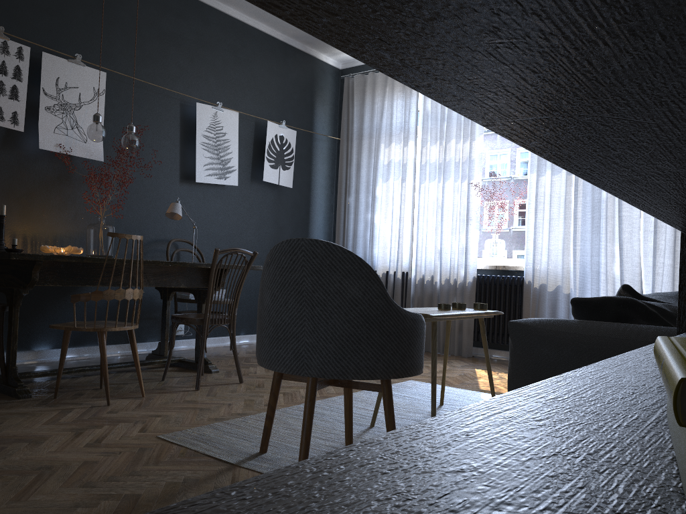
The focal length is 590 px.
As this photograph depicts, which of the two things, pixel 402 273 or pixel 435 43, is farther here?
pixel 402 273

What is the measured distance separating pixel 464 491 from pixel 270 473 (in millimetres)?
84

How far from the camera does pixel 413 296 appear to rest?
5.68 meters

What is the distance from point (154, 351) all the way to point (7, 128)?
1.78m

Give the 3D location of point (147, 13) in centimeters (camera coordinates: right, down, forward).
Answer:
(-152, -197, 463)

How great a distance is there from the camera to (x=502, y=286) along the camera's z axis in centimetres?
516

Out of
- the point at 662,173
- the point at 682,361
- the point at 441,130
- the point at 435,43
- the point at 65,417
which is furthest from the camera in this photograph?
the point at 441,130

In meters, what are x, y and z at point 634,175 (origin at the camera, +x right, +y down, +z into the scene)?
(0.28, -0.09, 0.58)

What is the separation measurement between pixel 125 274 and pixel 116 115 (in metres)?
1.61

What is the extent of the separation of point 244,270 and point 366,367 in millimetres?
1768

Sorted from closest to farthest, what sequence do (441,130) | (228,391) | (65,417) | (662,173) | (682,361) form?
(682,361), (662,173), (65,417), (228,391), (441,130)

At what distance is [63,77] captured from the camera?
4.03 meters

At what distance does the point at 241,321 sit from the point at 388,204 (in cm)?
185

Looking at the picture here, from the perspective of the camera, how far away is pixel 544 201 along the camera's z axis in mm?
4940

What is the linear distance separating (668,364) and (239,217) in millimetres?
5335

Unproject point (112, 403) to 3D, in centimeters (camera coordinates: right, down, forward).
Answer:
(-115, 68, 296)

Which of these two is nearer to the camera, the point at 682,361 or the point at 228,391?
the point at 682,361

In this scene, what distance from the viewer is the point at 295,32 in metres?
5.73

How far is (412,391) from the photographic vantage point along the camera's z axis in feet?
11.9

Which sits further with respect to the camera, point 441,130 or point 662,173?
point 441,130

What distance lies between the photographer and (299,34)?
5.77 metres

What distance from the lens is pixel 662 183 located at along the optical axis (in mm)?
618

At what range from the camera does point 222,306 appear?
17.5 ft
